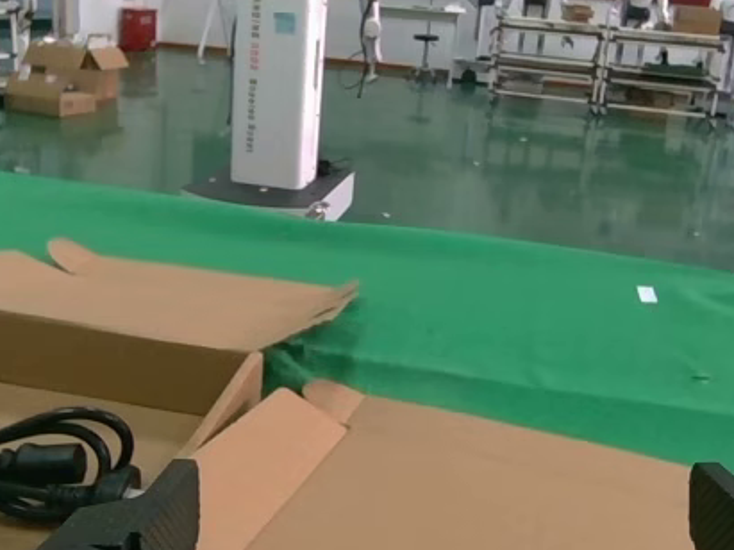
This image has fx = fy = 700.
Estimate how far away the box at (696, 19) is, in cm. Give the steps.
Actual size ≈ 34.2 cm
Edge pixels: (676, 17), (720, 23)
Size in the image = √((720 - 676)² + (23 - 17)²) = 44 px
Distance = focal length · actual size / size in the image = 700 · 34.2 / 44 = 544.1 cm
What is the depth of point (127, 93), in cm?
532.2
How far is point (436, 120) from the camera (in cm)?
514.1
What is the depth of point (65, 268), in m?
0.650
